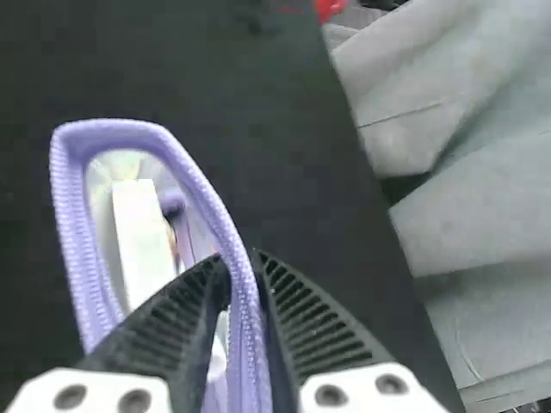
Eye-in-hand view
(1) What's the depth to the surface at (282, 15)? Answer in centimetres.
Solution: It's 53.4 cm away.
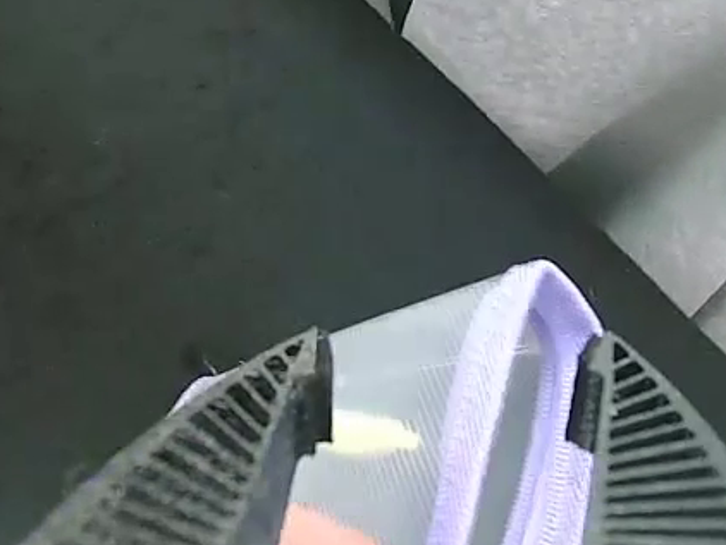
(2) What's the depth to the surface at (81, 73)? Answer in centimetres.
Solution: It's 44.5 cm away.
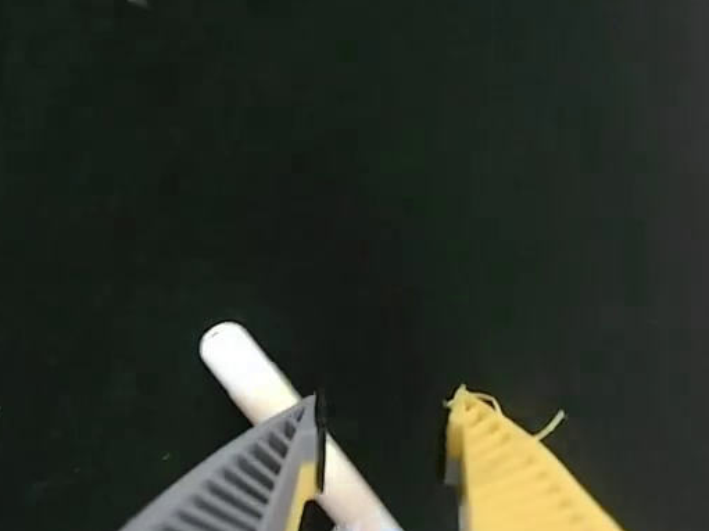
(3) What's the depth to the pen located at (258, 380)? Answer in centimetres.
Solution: It's 17.1 cm away.
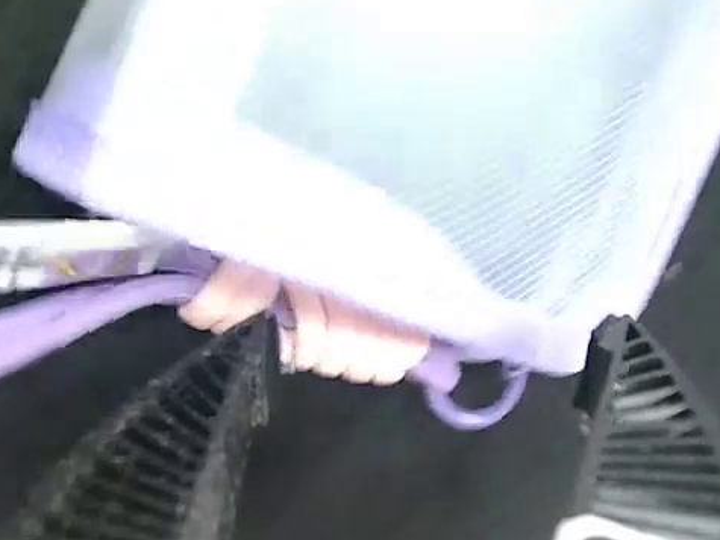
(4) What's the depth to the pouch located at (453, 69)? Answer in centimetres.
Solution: It's 17.2 cm away.
